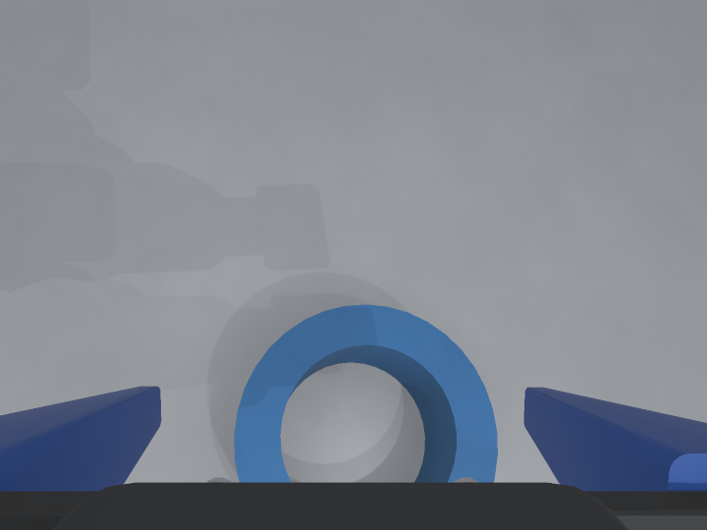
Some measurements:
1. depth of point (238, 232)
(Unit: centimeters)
It's about 30.0 cm away.
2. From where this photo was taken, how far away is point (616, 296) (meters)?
0.325 m.
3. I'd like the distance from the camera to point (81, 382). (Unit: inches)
I'd estimate 10.3 in.
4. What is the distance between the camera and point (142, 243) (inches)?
Approximately 11.4 in.
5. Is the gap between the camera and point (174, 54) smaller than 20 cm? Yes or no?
No.
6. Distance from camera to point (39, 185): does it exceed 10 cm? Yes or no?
Yes.
